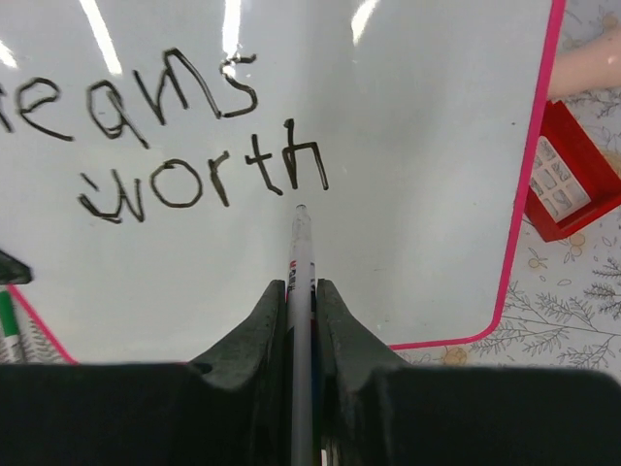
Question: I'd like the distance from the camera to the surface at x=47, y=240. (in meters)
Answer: 0.267 m

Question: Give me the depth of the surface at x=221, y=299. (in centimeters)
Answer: 30.1 cm

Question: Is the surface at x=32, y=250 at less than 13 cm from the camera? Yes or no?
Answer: no

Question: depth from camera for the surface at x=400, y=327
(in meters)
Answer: 0.319 m

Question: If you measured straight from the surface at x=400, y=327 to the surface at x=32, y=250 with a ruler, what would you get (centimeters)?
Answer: 26.3 cm

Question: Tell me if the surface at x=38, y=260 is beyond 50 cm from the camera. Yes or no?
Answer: no

